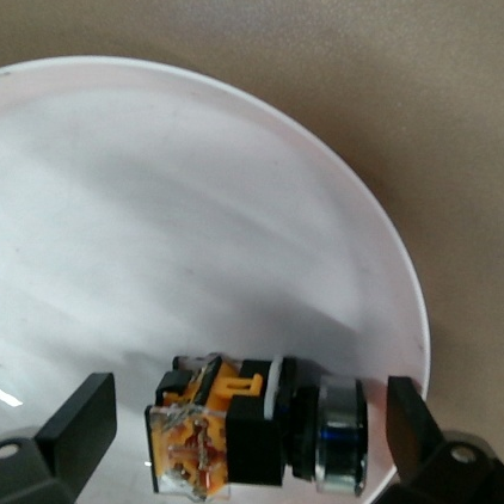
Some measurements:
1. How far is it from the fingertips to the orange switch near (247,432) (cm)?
3.5cm in a straight line.
